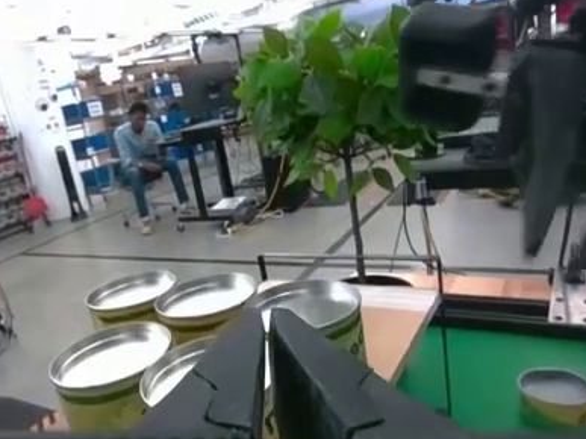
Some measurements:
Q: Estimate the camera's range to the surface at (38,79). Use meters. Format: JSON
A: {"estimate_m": 4.98}
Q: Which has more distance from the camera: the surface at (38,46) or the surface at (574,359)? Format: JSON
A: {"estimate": "surface at (38,46)"}
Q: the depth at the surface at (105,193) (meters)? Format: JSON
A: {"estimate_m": 5.49}
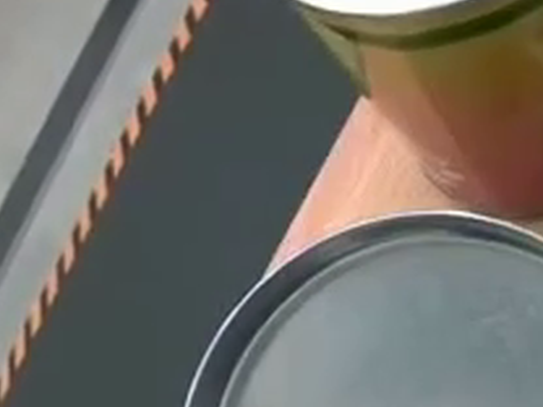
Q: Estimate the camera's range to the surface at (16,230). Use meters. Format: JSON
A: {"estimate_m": 1.60}
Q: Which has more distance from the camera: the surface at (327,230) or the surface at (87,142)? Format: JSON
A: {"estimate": "surface at (87,142)"}
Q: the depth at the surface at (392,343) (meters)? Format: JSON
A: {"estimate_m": 0.14}
